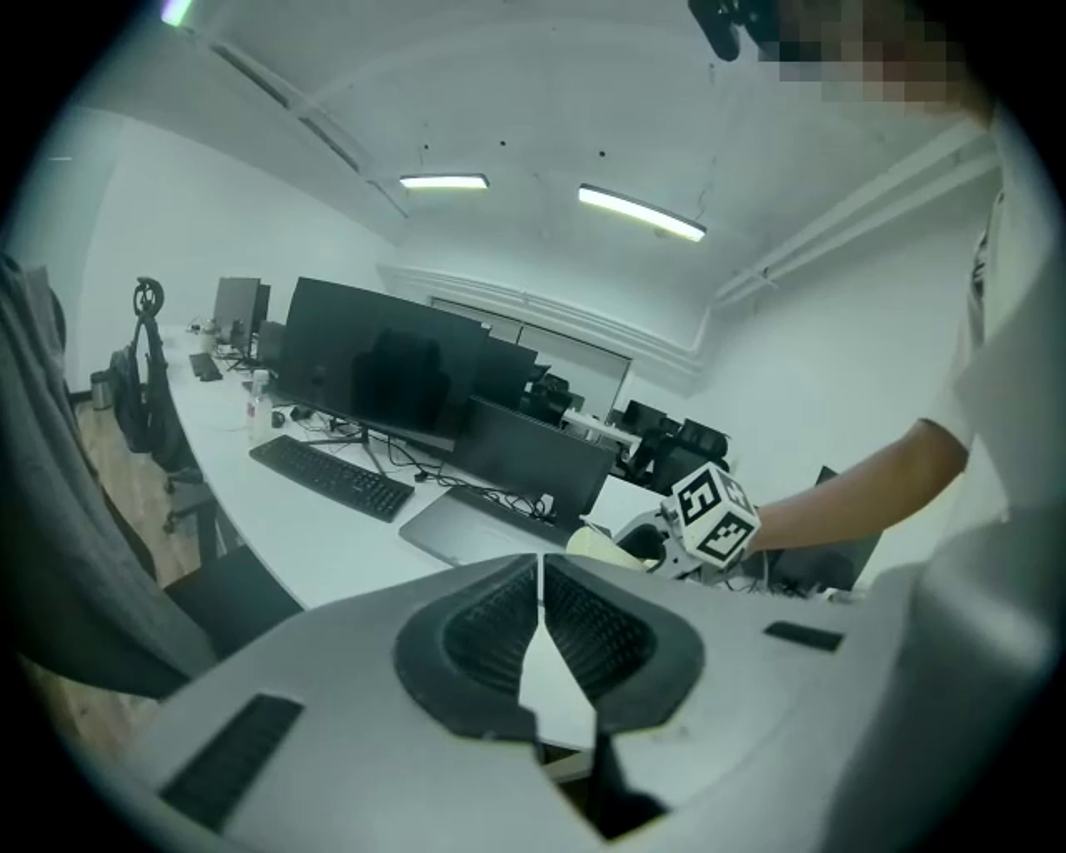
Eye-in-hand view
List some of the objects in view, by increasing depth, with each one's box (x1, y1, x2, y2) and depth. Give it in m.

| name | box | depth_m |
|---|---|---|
| black keyboard | [250, 436, 413, 521] | 0.521 |
| silver laptop | [400, 488, 573, 566] | 0.541 |
| black curved monitor | [278, 278, 486, 450] | 0.615 |
| black office chair | [646, 435, 728, 496] | 1.423 |
| fluorescent ceiling light | [578, 185, 706, 242] | 1.759 |
| black office chair | [623, 417, 678, 485] | 2.796 |
| black office chair | [520, 387, 573, 428] | 2.995 |

